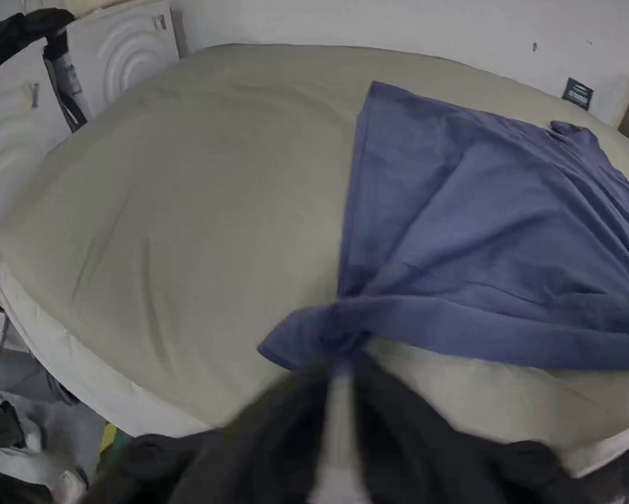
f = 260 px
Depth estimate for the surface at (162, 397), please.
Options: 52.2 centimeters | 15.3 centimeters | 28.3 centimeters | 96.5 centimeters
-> 15.3 centimeters
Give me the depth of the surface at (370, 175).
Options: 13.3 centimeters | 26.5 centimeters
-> 26.5 centimeters
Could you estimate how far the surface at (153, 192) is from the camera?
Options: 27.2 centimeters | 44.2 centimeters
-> 27.2 centimeters
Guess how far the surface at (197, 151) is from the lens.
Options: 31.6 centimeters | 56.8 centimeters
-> 31.6 centimeters
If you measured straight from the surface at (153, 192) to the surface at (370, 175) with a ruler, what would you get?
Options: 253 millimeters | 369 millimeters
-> 253 millimeters
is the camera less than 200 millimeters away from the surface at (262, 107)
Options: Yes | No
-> No
